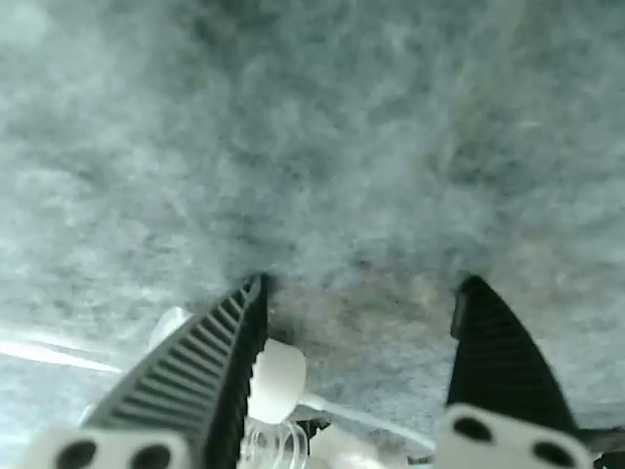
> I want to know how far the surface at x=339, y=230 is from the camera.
Approx. 10.8 centimetres
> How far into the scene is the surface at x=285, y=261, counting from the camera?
Approx. 11.7 centimetres
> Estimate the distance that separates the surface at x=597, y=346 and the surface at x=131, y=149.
Approx. 15.7 centimetres
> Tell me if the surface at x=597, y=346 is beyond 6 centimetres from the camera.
Yes
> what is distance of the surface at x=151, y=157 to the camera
Approx. 9.2 centimetres
